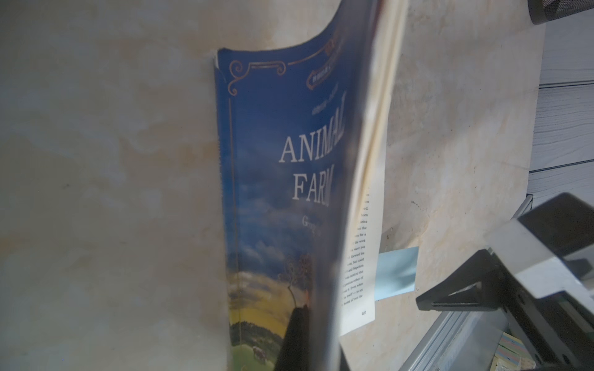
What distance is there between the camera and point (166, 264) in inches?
4.56

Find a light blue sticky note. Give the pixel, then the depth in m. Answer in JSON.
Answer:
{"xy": [397, 276], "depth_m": 0.235}

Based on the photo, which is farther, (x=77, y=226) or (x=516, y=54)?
(x=516, y=54)

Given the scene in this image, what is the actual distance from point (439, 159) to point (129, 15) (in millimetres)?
316

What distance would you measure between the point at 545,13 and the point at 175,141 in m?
0.673

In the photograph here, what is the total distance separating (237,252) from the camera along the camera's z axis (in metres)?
0.130

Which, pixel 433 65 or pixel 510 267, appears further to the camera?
pixel 433 65

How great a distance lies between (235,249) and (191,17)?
0.397 ft

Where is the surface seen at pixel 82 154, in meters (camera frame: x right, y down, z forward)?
(-0.096, -0.014, 0.091)

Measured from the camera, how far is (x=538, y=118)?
1.714 ft

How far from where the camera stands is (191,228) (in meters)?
0.120

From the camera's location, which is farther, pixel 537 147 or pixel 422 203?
pixel 537 147

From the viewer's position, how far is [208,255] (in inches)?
5.04

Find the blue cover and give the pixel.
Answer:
(273, 179)

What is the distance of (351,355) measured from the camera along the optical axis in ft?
0.736

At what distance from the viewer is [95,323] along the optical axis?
10.2 centimetres

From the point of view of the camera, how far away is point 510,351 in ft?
1.936

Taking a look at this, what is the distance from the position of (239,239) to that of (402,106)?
0.648 feet

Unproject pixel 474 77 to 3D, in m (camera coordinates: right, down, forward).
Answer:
(0.250, -0.148, 0.296)
